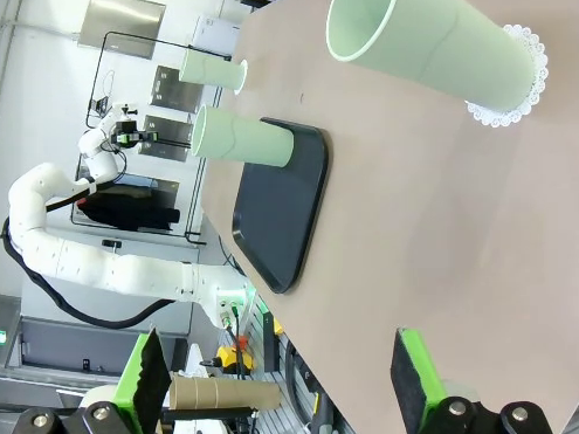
Q: From where this photo was taken, how far away is the spot at pixel [133, 185]?
[A] 66.0 inches
[B] 269.6 inches
[C] 105.5 inches
[D] 168.6 inches
A: D
Q: what's the gap in depth from the spot at pixel [366, 125] to the spot at pixel [285, 184]
[A] 10.8 inches
[B] 7.2 inches
A: B
Q: Camera distance of the spot at pixel [194, 271]?
[A] 213.0 inches
[B] 97.9 inches
[C] 45.0 inches
A: C
